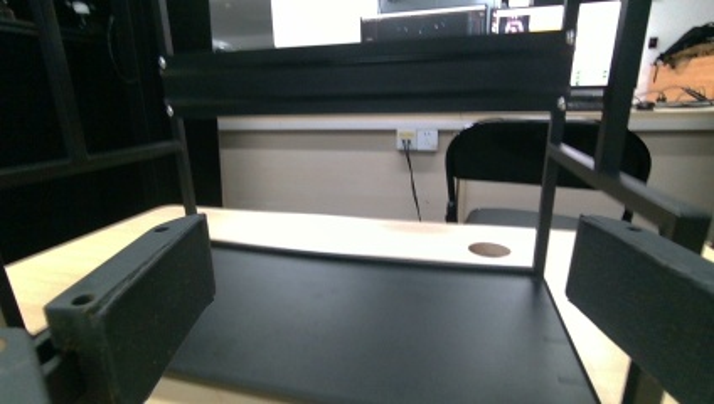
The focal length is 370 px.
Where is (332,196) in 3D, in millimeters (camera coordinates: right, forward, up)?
(-113, 1755, 34)

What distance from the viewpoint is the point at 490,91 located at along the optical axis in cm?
30.1

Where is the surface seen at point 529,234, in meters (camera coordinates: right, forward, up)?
(0.236, 0.496, -0.043)

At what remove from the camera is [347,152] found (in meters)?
1.669

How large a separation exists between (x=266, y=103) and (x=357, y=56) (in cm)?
10.2

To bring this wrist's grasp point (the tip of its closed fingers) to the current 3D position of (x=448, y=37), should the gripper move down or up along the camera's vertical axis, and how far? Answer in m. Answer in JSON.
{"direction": "up", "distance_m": 0.143}

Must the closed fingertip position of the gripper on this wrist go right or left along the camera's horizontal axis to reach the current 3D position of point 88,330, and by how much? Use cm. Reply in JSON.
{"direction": "left", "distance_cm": 4.9}

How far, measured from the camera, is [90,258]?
1.596 ft

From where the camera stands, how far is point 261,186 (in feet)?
6.030

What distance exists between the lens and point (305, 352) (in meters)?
0.260

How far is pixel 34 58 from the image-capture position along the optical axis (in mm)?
1147

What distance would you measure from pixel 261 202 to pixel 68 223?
79.9 centimetres

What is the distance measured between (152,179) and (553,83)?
1522 millimetres

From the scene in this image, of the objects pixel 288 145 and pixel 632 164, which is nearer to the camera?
pixel 632 164

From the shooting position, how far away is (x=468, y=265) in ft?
1.221

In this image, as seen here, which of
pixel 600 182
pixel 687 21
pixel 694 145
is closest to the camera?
pixel 600 182

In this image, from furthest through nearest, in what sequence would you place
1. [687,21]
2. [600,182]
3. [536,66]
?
[687,21], [536,66], [600,182]

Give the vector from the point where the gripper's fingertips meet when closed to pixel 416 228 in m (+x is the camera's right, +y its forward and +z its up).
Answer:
(0.078, 0.417, -0.028)

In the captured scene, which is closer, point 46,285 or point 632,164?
point 46,285

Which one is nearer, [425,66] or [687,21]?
[425,66]

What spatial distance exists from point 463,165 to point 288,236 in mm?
640

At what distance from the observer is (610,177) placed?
0.186 meters

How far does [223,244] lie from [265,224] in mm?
116

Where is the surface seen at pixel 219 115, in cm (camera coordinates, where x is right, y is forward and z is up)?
(-14.1, 37.6, 9.1)

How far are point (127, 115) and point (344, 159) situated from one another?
2.985 feet

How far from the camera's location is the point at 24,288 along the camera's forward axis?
1.339ft

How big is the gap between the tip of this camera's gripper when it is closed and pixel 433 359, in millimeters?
173
